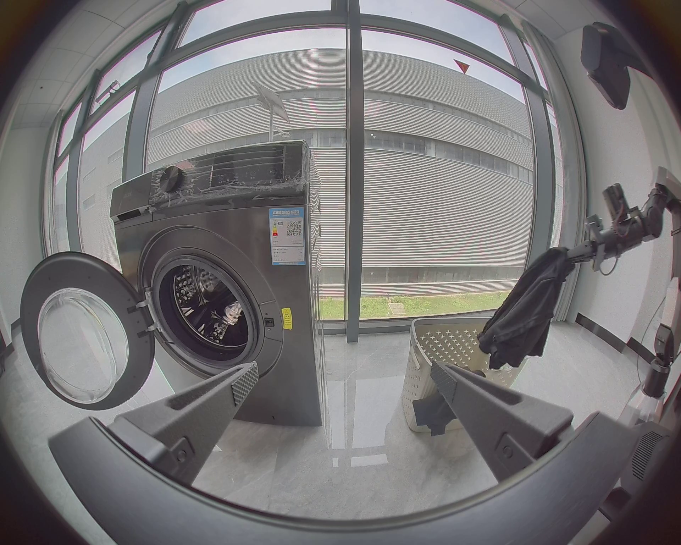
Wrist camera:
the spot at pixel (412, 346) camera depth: 55 centimetres.
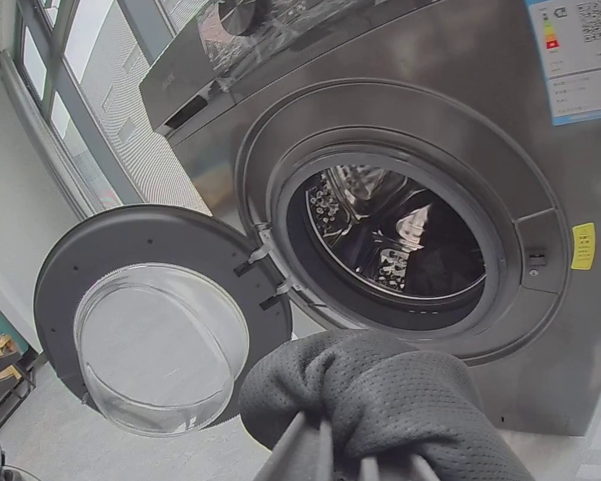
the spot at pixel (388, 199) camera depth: 69 centimetres.
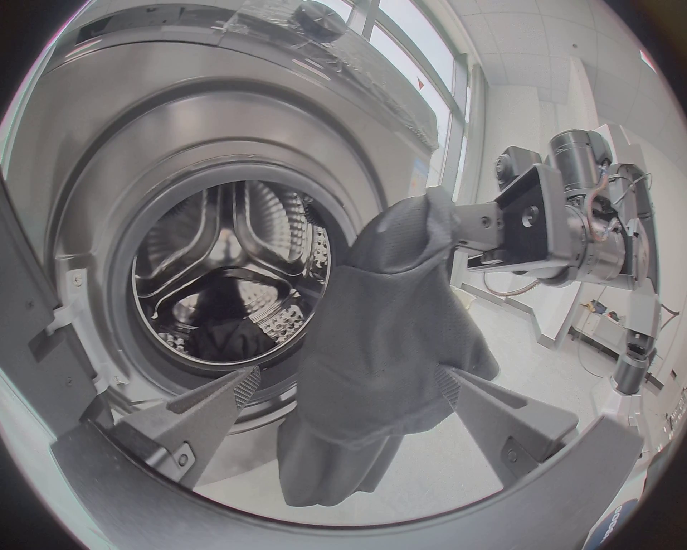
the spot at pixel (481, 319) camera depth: 147 centimetres.
